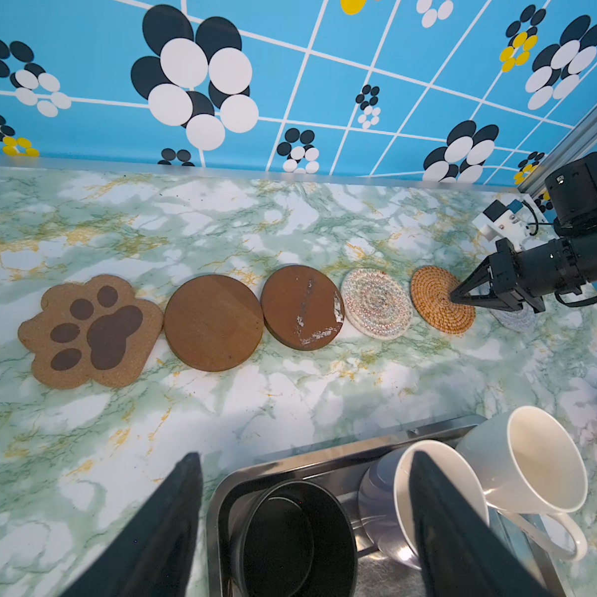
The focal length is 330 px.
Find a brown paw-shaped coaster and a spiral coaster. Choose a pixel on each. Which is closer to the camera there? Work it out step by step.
Brown paw-shaped coaster: at (92, 332), depth ≈ 34.0 cm
Spiral coaster: at (374, 295), depth ≈ 46.8 cm
Compare the depths: 34.0 < 46.8
Closer to the camera: brown paw-shaped coaster
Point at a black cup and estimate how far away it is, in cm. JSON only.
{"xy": [291, 544], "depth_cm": 29.2}
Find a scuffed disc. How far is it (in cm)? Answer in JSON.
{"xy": [520, 324], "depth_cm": 52.6}
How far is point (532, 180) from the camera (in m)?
0.762
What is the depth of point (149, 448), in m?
0.309
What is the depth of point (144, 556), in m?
0.063
